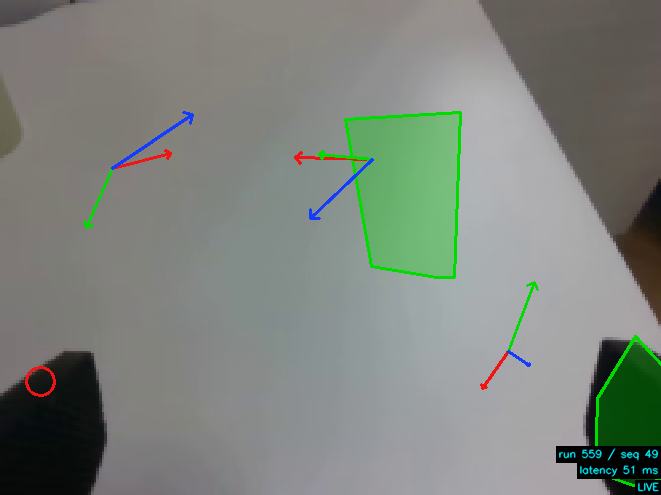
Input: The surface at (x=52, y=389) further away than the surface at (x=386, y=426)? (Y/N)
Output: N.
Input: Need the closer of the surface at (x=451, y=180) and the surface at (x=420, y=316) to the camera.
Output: The surface at (x=420, y=316).
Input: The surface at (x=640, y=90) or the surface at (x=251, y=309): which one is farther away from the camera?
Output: The surface at (x=640, y=90).
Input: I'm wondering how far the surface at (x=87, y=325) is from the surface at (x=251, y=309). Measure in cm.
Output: About 9.8 cm.
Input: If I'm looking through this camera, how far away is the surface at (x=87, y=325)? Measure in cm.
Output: About 37.7 cm.
